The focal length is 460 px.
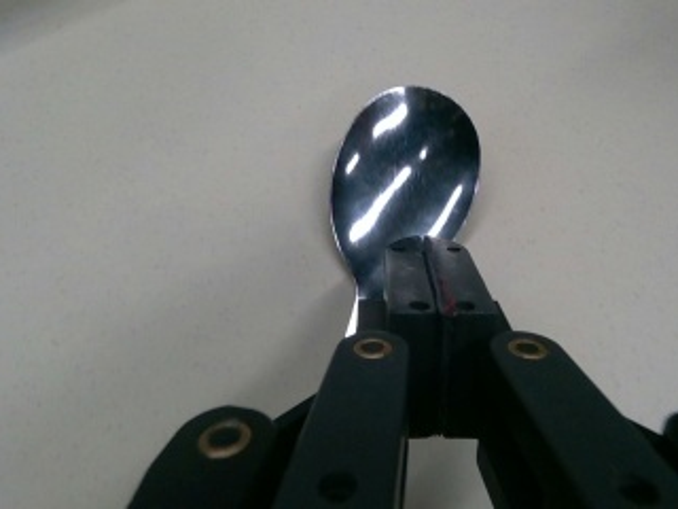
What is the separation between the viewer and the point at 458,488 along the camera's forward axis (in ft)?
0.302

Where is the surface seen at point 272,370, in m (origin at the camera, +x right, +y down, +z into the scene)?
(-0.016, 0.028, 0.112)

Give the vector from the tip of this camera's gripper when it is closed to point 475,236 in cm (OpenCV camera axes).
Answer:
(2.0, -1.3, 1.7)

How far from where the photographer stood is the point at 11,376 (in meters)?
0.109

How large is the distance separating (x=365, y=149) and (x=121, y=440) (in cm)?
8.4

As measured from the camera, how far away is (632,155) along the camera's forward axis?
14.5 centimetres

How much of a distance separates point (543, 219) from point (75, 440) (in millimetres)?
132

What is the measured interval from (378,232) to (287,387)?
43 millimetres

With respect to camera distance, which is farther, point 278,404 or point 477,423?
point 278,404

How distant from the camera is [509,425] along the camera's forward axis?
0.061 meters

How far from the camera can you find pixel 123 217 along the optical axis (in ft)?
0.416

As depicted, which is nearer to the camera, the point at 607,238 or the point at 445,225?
the point at 445,225

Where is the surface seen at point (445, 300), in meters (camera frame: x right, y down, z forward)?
(0.019, 0.008, 0.078)

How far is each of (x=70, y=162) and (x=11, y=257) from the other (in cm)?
3.0

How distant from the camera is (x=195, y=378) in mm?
110

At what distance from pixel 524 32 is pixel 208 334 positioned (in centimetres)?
15.3

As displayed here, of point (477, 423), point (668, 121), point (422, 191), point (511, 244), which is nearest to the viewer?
point (477, 423)

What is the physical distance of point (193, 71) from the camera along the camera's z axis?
149 mm

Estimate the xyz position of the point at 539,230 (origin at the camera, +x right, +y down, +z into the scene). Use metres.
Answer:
(0.059, -0.007, 0.132)

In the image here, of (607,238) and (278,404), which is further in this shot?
(607,238)

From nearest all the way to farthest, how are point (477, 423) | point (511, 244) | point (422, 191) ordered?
1. point (477, 423)
2. point (422, 191)
3. point (511, 244)

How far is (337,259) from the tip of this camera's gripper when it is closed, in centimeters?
2.3

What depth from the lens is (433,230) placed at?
104mm

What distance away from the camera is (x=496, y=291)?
0.123 meters

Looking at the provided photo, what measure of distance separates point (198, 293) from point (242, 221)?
23 mm

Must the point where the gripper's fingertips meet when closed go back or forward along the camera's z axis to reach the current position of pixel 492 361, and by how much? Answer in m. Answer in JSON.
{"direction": "back", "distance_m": 0.045}

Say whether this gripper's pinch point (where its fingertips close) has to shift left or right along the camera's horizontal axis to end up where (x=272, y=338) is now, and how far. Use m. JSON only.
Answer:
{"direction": "left", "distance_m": 0.035}
